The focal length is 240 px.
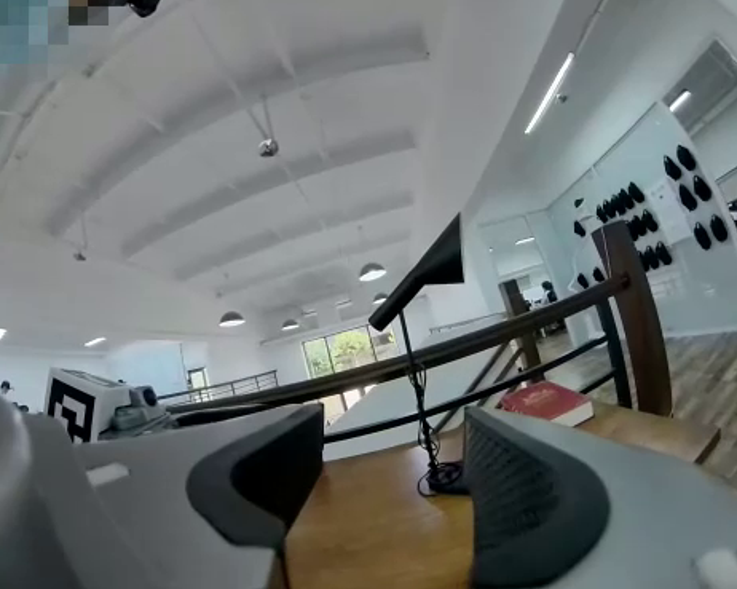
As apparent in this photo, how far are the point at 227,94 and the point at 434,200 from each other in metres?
2.989

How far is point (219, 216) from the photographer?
3.511 meters

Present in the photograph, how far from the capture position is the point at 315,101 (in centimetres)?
220.9

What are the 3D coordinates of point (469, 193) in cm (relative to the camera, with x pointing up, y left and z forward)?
(102.6, -101.7, 220.4)

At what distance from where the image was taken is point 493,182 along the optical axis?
2.004m

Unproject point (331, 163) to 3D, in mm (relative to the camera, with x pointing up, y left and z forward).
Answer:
(1871, 561, 3203)

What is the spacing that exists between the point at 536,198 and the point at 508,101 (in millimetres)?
2964

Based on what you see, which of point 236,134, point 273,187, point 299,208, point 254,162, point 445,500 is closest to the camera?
point 445,500

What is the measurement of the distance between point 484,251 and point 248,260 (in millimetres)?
4597

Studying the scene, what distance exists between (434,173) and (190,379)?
7.363m

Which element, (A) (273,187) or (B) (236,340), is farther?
(B) (236,340)

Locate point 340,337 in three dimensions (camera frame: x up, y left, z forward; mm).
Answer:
(-1108, 725, 6159)

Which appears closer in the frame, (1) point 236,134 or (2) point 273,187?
(1) point 236,134

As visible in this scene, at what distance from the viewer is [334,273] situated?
6110 millimetres

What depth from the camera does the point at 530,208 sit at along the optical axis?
10.999 ft

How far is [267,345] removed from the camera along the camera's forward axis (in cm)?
649.1

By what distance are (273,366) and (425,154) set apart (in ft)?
20.087

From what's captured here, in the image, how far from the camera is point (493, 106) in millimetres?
1292

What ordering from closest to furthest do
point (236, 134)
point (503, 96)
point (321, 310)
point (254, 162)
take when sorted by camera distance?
1. point (503, 96)
2. point (236, 134)
3. point (254, 162)
4. point (321, 310)

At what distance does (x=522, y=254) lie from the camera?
3.928 meters

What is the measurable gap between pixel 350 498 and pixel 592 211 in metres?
3.937

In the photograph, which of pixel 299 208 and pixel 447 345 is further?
pixel 299 208

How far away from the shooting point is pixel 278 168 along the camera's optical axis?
3112 millimetres
